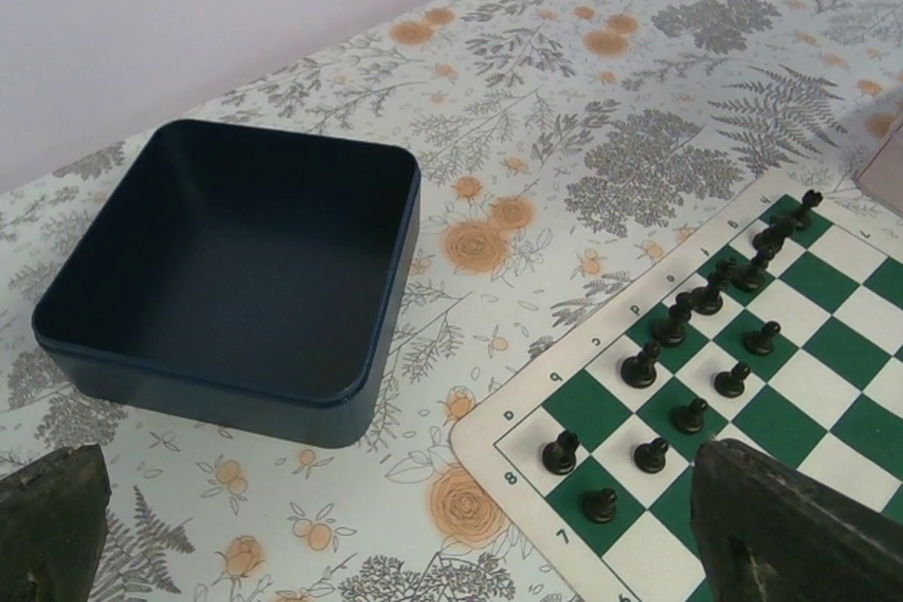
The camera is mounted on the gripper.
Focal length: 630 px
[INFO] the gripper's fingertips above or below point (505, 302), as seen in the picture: below
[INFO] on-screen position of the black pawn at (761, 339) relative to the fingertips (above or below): above
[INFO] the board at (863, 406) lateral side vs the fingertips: right
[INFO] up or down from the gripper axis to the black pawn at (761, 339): down
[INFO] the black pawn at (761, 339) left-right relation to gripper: right
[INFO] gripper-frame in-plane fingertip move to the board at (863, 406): right: 0.264 m and down: 0.152 m
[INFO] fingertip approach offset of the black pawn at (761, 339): 0.243 m
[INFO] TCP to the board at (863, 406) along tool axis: 0.209 m
